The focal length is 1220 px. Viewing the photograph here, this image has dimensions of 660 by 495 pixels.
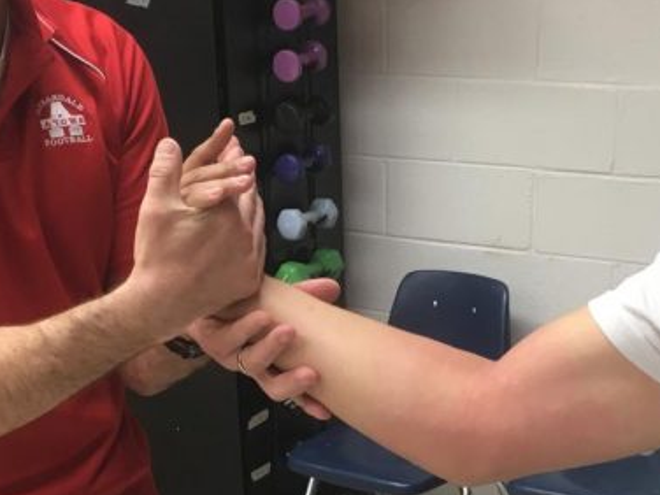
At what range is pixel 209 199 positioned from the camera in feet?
4.49

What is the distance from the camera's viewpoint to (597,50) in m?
2.90

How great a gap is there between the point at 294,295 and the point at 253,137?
1.37 metres

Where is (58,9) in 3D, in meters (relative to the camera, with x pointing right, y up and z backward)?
(-0.35, 0.31, -1.62)

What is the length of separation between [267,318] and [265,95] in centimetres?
146

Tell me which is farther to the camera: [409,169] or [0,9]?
[409,169]

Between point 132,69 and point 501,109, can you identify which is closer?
point 132,69

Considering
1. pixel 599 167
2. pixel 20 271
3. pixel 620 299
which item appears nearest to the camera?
pixel 620 299

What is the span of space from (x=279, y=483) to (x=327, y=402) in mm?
1664

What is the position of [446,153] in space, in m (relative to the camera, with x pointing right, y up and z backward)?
(0.30, 0.24, -3.13)

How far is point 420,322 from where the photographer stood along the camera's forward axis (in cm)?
310

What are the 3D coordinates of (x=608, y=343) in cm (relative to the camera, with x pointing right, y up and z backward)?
(27, -9, -118)

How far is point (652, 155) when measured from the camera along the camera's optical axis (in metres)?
2.87

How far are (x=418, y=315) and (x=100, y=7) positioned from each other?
3.52 ft

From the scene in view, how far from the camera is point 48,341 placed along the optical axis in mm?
1244

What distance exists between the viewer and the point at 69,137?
1.48 metres

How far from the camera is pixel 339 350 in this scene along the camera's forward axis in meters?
1.48

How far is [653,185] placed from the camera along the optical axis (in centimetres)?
288

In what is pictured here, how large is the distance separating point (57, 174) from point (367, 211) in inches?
73.1

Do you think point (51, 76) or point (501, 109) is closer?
point (51, 76)

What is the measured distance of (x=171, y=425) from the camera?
119 inches

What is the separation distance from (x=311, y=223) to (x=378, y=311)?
38 cm

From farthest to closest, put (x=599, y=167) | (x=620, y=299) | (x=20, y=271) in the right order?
(x=599, y=167) → (x=20, y=271) → (x=620, y=299)
